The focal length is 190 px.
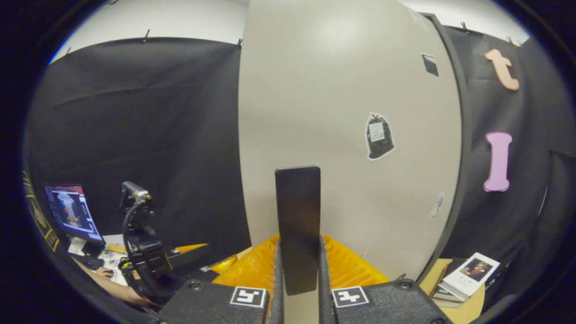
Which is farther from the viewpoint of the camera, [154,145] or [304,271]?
[154,145]

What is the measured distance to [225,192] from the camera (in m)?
0.960

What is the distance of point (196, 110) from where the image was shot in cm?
83.4

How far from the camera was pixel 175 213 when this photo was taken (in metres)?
0.774

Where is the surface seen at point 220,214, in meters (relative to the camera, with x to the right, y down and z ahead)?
(-0.364, 0.310, 0.944)

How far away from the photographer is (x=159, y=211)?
2.358 feet

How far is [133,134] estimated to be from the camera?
2.003 feet

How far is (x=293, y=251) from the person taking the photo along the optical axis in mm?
128

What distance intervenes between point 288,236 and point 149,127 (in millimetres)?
850

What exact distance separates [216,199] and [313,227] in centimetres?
90.6

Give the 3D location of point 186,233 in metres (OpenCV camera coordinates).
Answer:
(-0.522, 0.395, 0.811)

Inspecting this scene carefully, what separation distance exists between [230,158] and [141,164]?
46.0 centimetres

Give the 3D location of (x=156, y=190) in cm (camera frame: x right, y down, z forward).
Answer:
(-59.8, 12.9, 71.1)

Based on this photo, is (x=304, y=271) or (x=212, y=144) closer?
(x=304, y=271)

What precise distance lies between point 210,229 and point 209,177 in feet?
1.044

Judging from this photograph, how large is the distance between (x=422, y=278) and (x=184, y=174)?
98.4cm

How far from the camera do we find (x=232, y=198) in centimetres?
98.4

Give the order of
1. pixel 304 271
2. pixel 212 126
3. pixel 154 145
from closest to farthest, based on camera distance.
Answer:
pixel 304 271 < pixel 154 145 < pixel 212 126

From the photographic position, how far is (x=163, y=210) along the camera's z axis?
73.2 centimetres

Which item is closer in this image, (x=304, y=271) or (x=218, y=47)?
(x=304, y=271)

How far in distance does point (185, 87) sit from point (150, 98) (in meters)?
0.194

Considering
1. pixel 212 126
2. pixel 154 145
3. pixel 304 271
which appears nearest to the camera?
pixel 304 271

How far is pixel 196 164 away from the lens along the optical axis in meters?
0.855
